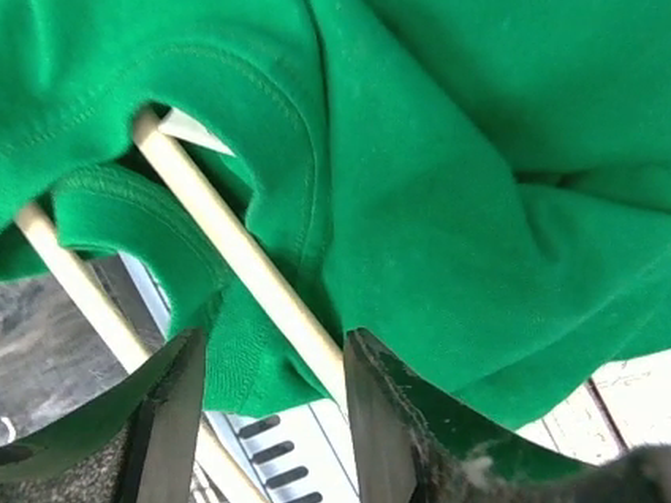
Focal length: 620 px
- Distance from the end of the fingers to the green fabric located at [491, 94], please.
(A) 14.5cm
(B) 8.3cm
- (B)
